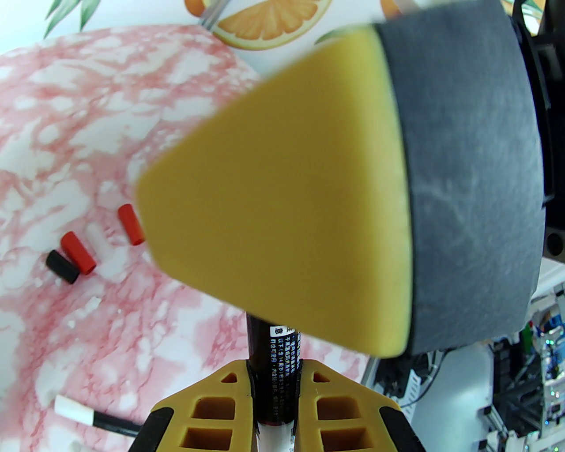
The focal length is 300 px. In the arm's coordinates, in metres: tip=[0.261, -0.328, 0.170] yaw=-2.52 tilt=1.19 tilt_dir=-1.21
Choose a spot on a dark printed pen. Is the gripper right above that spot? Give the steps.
Dark printed pen: pixel (277, 349)
Where the gripper would land: (150, 388)
Gap right in the picture: about -0.009 m (as if seen from straight overhead; perspective puts the point's pixel right of the landing spot)
Gap up in the picture: about -0.001 m
Picture right, in the arm's axes = (cos(yaw), sin(yaw)) = (cos(-2.52), sin(-2.52)) = (-0.813, -0.582)
Picture up, in the arm's axes = (-sin(yaw), cos(yaw)) = (0.582, -0.813)
Move = gap right * picture right + gap up * picture up = -0.009 * (-0.813, -0.582) + (-0.001) * (0.582, -0.813) = (0.007, 0.006) m
New position = tip + move = (0.261, -0.328) + (0.007, 0.006) = (0.268, -0.322) m
Distance to move = sqrt(0.007^2 + 0.006^2) = 0.009 m
Lined up (within 0.02 m)? 0.009 < 0.02, so yes
